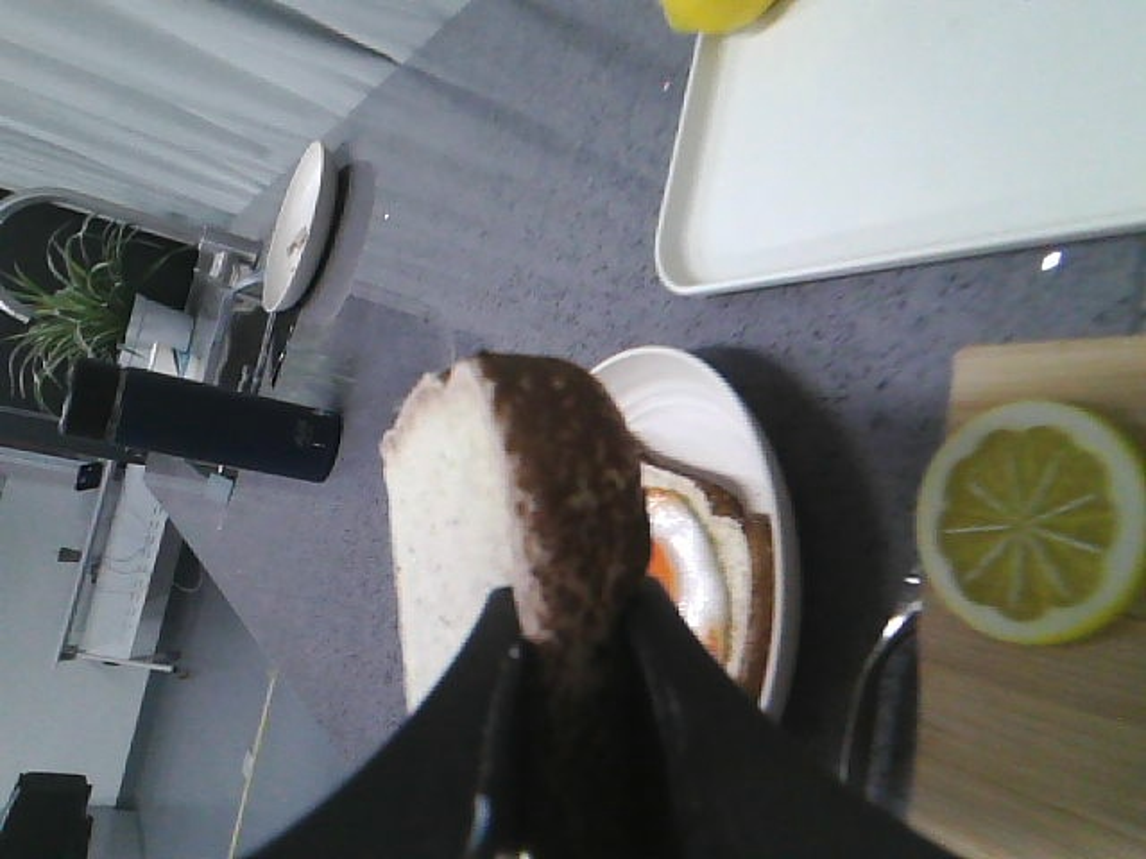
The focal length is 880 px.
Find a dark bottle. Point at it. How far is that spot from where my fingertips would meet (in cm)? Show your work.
Where the fingertips would meet: at (590, 650), depth ≈ 11.7 cm
Dark bottle: at (140, 410), depth ≈ 75.1 cm
Forward = object depth − fingertip depth = 75.1 − 11.7 = 63.4 cm
Right of the fingertips ≈ -36.4 cm
Down from the fingertips ≈ -3.0 cm
Total distance = √(forward² + right² + down²) = √(63.4² + (-36.4)² + (-3.0)²) = 73.2 cm
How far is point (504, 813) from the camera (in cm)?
7.2
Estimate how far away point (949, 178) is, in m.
0.285
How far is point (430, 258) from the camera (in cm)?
72.8
